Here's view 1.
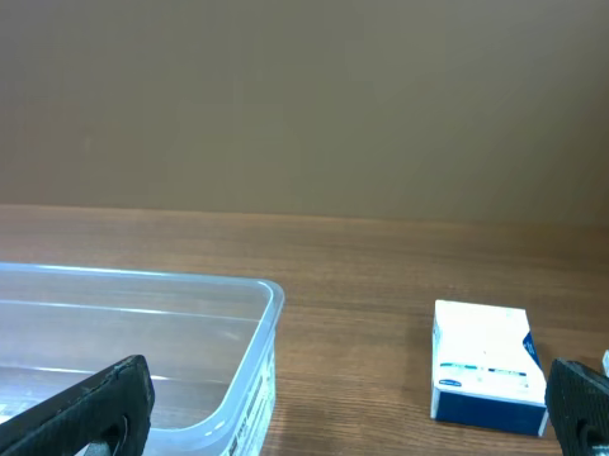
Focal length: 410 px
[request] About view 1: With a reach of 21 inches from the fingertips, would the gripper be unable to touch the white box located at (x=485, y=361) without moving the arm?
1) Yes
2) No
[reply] 2) No
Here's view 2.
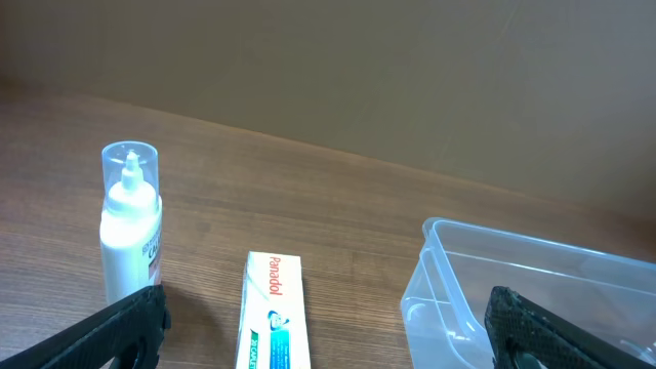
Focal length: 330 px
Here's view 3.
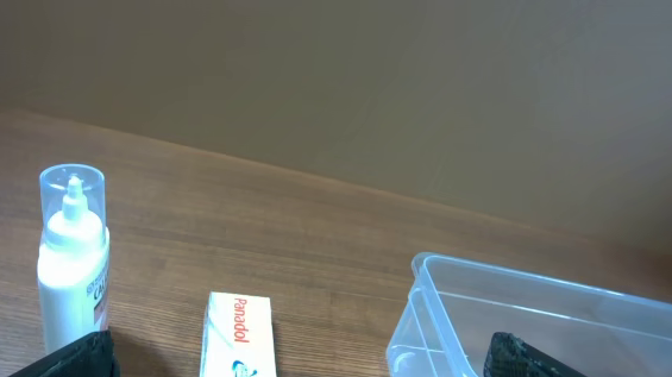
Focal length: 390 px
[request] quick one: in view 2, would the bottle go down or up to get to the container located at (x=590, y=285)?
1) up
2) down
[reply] 2) down
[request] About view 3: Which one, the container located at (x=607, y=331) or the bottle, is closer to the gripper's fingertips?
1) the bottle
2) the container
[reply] 1) the bottle
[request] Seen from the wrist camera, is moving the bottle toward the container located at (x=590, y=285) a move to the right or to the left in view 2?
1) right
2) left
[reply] 1) right
